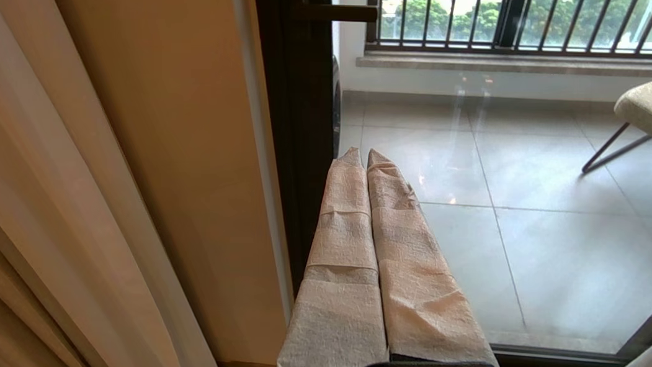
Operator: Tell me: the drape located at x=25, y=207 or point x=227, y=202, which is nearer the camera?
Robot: the drape located at x=25, y=207
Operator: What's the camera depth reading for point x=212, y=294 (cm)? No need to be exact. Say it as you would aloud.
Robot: eighty-six centimetres
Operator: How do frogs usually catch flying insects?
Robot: Frogs usually catch them by flicking out a sticky tongue.
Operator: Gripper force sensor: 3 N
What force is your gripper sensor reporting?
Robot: It reads 3 N.
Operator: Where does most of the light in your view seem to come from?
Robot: It looks like daylight coming from outside, beyond the glass.
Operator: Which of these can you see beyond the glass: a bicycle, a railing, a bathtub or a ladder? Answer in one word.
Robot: Railing
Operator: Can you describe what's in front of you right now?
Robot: I'm looking down past my two cloth-like wrapped fingers at a dark-framed glass door. Beyond the glass is a floor of large pale tiles, with part of a chair on the right and dark bars in front of greenery at the top. Beige fabric hangs on the left.
